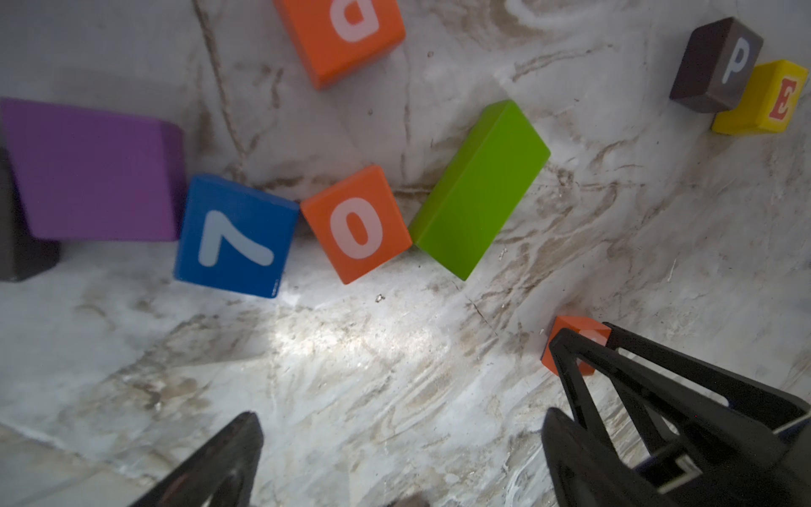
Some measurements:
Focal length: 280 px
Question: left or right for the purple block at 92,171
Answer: Left, as far as I can tell.

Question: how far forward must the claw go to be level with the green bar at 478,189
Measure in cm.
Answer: About 4.6 cm.

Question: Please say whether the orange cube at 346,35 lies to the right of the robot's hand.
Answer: No.

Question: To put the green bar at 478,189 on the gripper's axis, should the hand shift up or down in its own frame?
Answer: The gripper should go up.

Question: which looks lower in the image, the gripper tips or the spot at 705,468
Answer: The spot at 705,468 is lower in the image.

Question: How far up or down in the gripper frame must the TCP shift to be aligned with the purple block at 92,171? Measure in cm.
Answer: You'd move 7.5 cm up.

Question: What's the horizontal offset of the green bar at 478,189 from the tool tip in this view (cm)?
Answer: 2.9 cm right, approximately.

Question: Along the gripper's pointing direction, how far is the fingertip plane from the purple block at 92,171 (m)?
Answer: 0.010 m more.

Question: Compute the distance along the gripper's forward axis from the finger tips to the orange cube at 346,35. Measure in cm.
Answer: 3.5 cm from the fingertips.

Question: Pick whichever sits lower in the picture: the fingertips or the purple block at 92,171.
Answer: In the picture, the fingertips appear lower than the purple block at 92,171.

